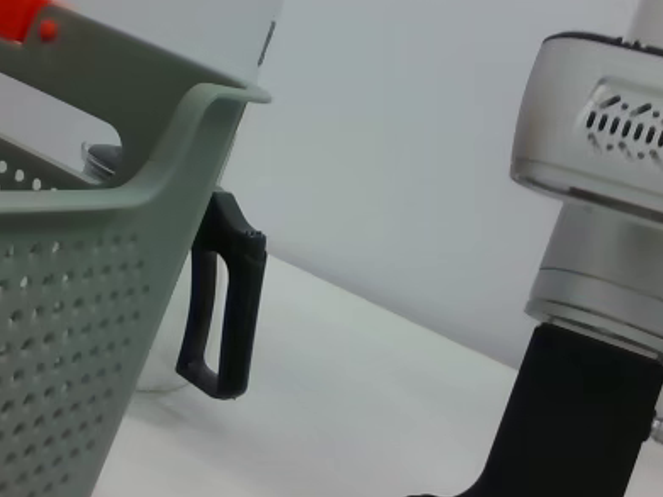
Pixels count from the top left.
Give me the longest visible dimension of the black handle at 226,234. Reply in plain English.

Best guess, 4.1 inches.

